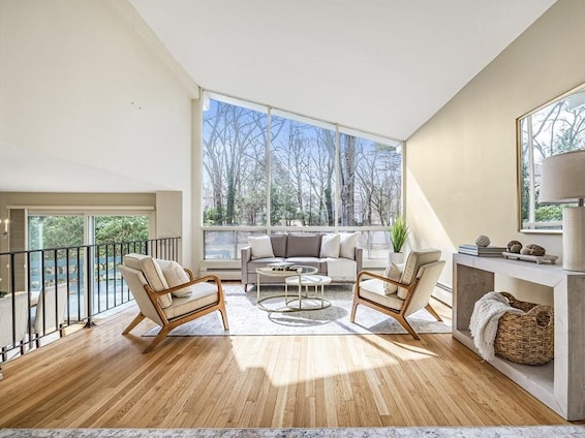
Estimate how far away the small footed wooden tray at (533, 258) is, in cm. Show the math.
Opposite edges: (503, 255), (558, 259)
True size ≈ 38.6 cm
Apparent size = √((558 - 503)² + (259 - 255)²) = 55 px
Focal length ≈ 320 px
Depth = focal length · true size / apparent size = 320 · 38.6 / 55 = 224.6 cm
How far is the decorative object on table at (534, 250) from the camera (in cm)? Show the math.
Opposite edges: (522, 248), (545, 251)
True size ≈ 17.4 cm
Apparent size = √((545 - 522)² + (251 - 248)²) = 23 px
Depth = focal length · true size / apparent size = 320 · 17.4 / 23 = 242.1 cm
